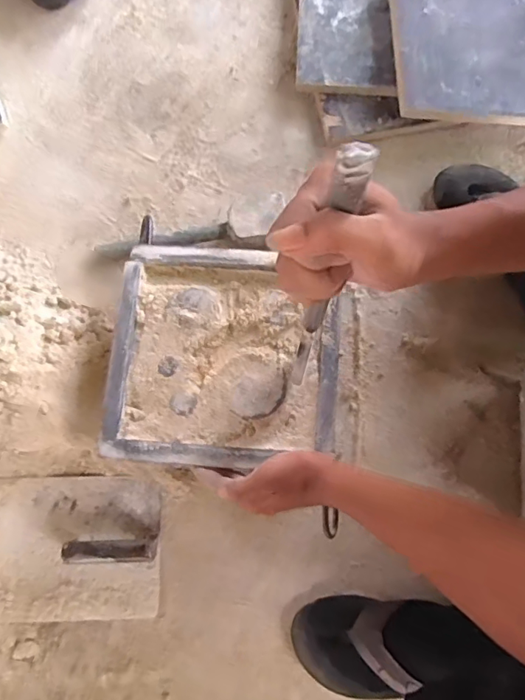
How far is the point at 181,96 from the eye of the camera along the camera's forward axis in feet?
2.47

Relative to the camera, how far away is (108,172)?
2.421 ft

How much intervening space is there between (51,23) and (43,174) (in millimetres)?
228

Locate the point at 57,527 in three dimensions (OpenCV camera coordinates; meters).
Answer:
(-0.244, 0.214, 0.609)

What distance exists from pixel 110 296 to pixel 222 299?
20.0cm

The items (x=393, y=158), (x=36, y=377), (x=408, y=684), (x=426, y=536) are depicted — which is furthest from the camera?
(x=393, y=158)

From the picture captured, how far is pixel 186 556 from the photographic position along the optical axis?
611mm

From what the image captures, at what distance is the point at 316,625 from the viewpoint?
1.866 feet

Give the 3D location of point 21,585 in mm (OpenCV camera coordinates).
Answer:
(-283, 277, 595)

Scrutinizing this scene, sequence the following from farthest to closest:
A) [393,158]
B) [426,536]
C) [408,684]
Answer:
[393,158] > [408,684] > [426,536]

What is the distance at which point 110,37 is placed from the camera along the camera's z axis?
0.77m

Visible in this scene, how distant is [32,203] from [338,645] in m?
0.69

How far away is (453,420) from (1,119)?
0.74m

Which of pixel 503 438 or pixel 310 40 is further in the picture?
pixel 310 40

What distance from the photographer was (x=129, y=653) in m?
0.59

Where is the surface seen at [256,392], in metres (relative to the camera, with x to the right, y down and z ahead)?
(-0.006, 0.046, 0.535)

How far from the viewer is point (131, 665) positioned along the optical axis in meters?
0.58

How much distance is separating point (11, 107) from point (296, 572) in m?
0.74

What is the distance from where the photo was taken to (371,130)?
0.70m

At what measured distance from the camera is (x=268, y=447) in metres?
0.53

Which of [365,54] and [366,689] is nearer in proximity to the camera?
[366,689]

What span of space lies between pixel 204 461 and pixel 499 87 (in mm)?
626

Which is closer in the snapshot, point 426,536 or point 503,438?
point 426,536
